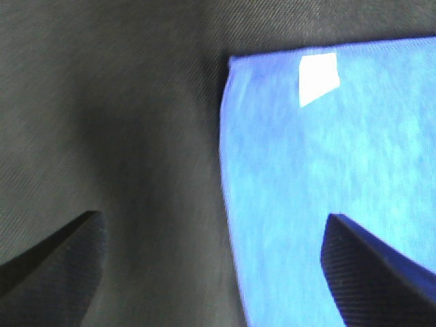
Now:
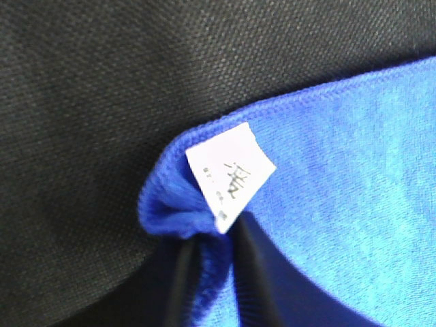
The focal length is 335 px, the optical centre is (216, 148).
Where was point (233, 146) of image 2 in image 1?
[325, 64]
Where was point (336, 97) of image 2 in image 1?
[387, 50]
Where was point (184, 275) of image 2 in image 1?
on the gripper
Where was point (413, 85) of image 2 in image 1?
[432, 53]
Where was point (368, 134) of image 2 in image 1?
[401, 77]
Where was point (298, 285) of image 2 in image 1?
on the gripper
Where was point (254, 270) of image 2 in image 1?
on the gripper
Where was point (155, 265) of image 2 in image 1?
on the gripper
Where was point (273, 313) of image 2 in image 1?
on the gripper
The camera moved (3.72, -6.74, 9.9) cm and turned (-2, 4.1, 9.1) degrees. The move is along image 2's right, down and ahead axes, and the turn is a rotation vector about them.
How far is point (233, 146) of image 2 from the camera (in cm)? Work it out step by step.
Same point in image 1: (325, 64)
Lens distortion: small
Corrected for the turn = (325, 64) rotated by (2, -4.1, -9.1) degrees = (285, 39)
Shift in y = 39 - 146 = -107 px
Pixels from centre = 39 - 148 = -109 px
Depth = (focal length * move down - pixels from centre * move ahead) / shift = (335 * (-6.74) - (-109) * 9.9) / (-107) = (-2257.9 - (-1079.1)) / (-107) = -1178.8 / (-107) = 11.0 cm
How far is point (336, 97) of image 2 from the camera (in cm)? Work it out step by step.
Same point in image 1: (387, 50)
Lens distortion: small
Corrected for the turn = (387, 50) rotated by (2, -4.1, -9.1) degrees = (342, 17)
Shift in y = 17 - 97 = -80 px
Pixels from centre = 17 - 148 = -131 px
Depth = (focal length * move down - pixels from centre * move ahead) / shift = (335 * (-6.74) - (-131) * 9.9) / (-80) = (-2257.9 - (-1296.9)) / (-80) = -961 / (-80) = 12.0 cm
